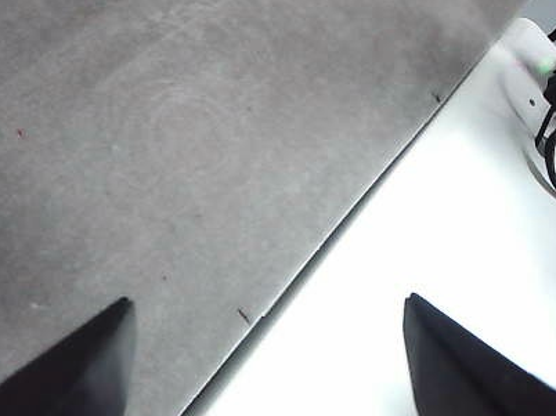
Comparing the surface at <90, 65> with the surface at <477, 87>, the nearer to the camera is the surface at <90, 65>.
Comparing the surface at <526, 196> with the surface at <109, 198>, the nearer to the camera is the surface at <109, 198>.
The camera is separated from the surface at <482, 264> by 0.42 metres.
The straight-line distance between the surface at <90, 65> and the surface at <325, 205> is 0.15 metres.
